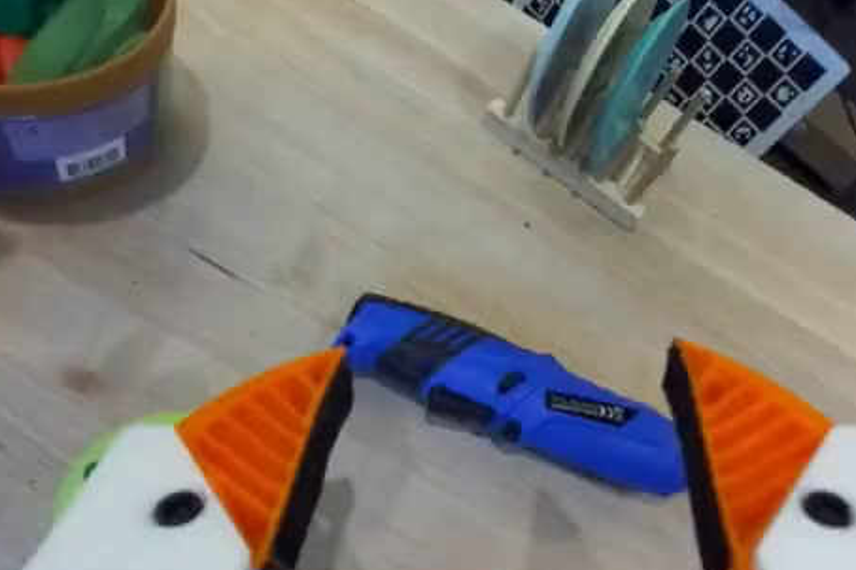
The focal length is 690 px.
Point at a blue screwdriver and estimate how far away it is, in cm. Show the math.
Location: (505, 395)
Edges: (499, 442), (534, 352)
Apparent size = sqrt((534 - 499)^2 + (442 - 352)^2) = 97 px
Real size ≈ 5.1 cm
Distance from the camera = focal length * real size / apparent size = 690 * 5.1 / 97 = 36.3 cm
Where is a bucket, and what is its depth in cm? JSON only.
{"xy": [33, 138], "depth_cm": 29.3}
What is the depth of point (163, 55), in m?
0.31
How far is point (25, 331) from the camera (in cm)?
32.4
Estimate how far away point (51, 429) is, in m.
0.31
